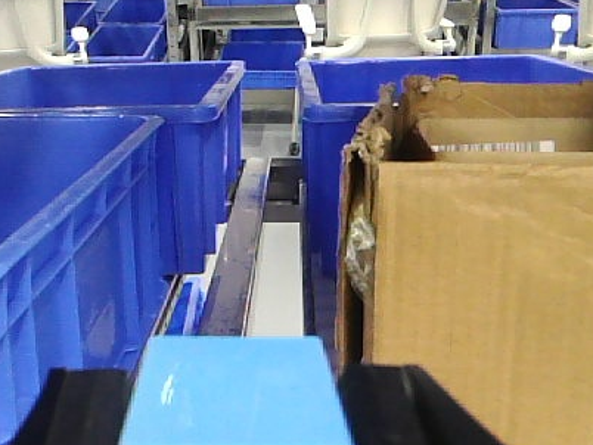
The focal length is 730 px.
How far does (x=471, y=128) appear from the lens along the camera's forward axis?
1.931 ft

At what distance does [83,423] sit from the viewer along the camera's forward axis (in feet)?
0.310

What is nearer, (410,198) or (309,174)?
(410,198)

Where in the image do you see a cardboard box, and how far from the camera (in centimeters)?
[527,292], 34.6 centimeters

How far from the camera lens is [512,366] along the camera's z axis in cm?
35.8

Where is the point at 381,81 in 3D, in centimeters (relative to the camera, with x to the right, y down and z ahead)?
(11.5, -19.3, 101.8)

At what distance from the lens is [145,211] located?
0.594 m

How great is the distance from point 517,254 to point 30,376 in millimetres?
229

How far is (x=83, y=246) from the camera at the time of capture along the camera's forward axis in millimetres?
415

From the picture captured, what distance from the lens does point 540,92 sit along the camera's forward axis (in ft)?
1.907

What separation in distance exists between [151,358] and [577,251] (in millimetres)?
270

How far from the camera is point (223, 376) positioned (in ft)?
0.345

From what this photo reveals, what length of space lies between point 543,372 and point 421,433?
0.280 meters

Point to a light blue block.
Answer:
(235,431)

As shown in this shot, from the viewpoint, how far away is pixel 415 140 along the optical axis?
53.9 centimetres

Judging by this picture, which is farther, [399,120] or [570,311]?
[399,120]

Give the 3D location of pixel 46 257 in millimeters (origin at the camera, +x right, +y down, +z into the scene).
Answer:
(-123, 17, 352)

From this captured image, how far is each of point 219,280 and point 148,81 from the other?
433 millimetres

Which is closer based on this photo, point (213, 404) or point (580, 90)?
point (213, 404)
